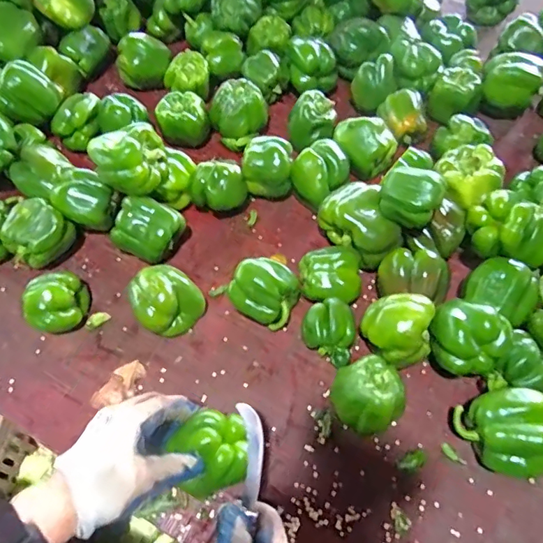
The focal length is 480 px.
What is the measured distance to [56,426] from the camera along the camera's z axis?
519 mm

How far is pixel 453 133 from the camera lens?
665 millimetres

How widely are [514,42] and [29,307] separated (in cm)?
79.4

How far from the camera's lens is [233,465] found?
0.448m

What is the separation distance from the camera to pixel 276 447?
1.685ft

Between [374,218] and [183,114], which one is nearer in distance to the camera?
[374,218]

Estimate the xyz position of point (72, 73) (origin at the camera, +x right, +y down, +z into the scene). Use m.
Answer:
(-0.306, -0.305, 0.741)

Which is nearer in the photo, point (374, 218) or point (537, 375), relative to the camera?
point (537, 375)

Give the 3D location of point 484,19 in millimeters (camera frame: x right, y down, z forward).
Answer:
(374, -441, 842)

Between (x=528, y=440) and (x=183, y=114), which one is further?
(x=183, y=114)

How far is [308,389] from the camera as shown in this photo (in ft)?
1.787

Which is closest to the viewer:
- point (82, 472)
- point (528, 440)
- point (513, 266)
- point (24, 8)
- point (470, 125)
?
point (82, 472)

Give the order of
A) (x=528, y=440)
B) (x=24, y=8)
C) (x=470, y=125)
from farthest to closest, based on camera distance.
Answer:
(x=24, y=8)
(x=470, y=125)
(x=528, y=440)

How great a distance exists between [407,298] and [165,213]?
30.3 centimetres

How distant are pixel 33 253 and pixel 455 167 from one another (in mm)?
527

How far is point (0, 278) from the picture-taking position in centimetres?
61.1

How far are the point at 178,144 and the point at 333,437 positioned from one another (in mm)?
453

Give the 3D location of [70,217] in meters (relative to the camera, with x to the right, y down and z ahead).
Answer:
(-0.249, -0.067, 0.595)

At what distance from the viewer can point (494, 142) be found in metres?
0.733

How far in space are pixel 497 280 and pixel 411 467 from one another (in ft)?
0.730

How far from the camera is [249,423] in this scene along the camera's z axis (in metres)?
0.437

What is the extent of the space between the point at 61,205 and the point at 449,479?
54.0 cm

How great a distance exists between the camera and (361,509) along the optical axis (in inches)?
18.91
